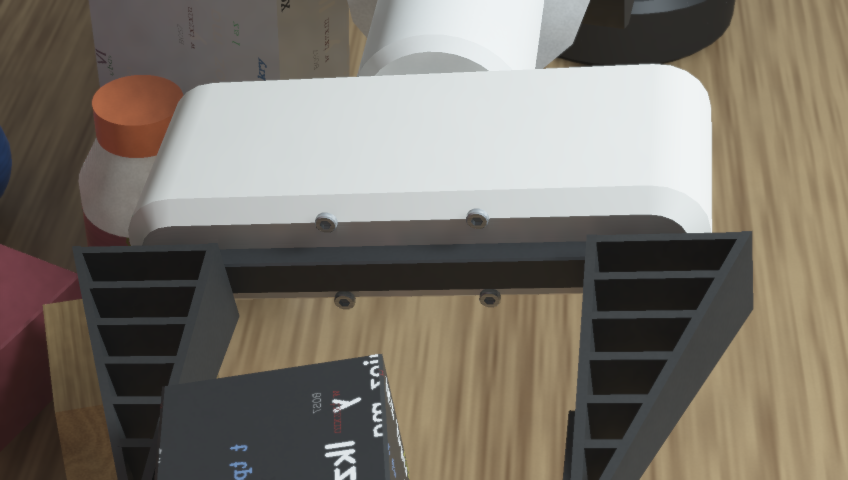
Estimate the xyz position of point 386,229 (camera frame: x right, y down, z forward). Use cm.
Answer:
(-0.8, -0.2, 35.7)

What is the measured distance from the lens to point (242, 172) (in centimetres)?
36.8

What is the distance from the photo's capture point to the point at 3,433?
0.541m

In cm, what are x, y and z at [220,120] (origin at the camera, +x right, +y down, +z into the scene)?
(-4.9, -2.9, 38.5)

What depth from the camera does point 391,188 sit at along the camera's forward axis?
0.356 meters

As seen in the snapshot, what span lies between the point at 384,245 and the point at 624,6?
0.487 feet

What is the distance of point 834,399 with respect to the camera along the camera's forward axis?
1.873 feet

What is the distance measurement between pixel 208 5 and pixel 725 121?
258 millimetres

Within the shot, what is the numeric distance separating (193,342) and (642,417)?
0.097 metres

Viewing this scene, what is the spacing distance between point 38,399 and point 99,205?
0.073m

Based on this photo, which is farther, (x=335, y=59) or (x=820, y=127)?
(x=820, y=127)

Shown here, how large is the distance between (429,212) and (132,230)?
2.80 inches

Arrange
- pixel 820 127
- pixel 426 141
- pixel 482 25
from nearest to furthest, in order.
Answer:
pixel 426 141 < pixel 482 25 < pixel 820 127

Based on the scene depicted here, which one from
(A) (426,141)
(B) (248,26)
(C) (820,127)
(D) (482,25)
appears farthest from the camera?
(C) (820,127)

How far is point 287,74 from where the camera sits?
548 millimetres

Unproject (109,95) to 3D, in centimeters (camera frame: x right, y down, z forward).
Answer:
(-10.4, -4.8, 53.4)

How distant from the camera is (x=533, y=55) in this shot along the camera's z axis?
16.24 inches

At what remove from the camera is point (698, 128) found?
1.197 ft

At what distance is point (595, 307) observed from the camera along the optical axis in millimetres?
335

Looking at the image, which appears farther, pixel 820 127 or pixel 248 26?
pixel 820 127

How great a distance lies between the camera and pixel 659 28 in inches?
28.38

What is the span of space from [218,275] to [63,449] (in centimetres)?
16.6

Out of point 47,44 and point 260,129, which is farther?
point 47,44
